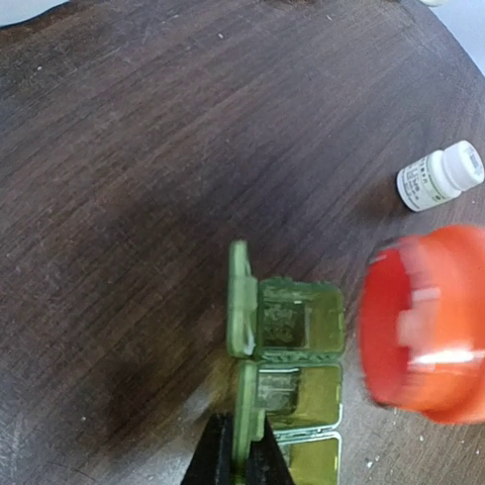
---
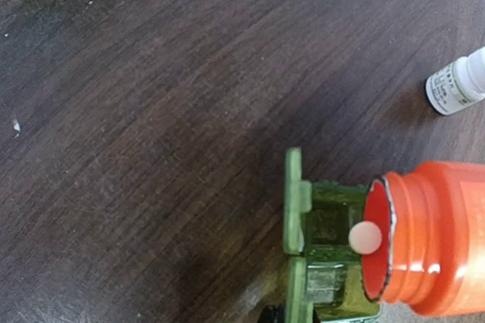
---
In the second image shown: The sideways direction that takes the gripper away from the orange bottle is left.
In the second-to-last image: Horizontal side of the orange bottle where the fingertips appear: left
